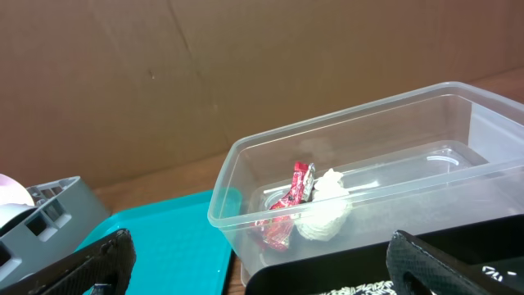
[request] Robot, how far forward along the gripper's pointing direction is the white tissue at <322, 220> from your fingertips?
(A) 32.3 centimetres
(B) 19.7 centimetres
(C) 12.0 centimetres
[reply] C
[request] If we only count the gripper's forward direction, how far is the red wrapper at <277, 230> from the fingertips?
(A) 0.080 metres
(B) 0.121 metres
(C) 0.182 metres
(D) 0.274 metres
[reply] B
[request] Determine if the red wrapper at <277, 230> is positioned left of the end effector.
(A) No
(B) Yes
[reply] A
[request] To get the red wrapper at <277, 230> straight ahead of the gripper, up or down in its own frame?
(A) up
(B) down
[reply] B
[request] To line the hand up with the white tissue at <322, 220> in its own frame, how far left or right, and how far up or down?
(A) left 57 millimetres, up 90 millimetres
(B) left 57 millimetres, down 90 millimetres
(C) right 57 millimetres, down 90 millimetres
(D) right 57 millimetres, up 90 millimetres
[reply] C
